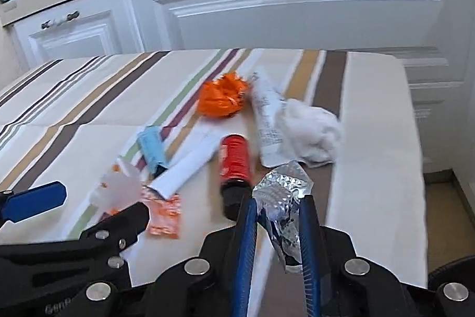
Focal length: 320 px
Width of the orange wrapper at pixel (221, 98) please. I need it in centimeters. 4 cm
How distant is the foil wrapper at pixel (279, 195) from the orange wrapper at pixel (221, 98) in centimeters? 17 cm
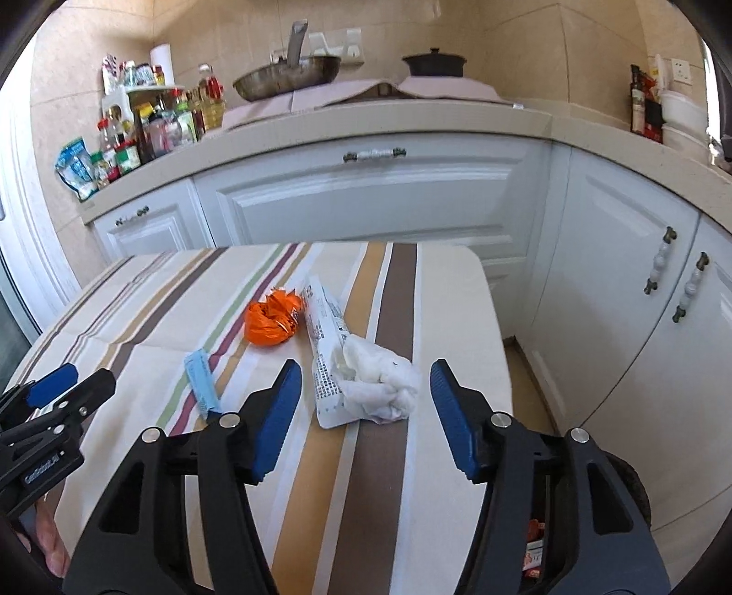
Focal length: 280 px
Width of the white tissue at pixel (379, 383) please. I need it in centimeters. 5 cm
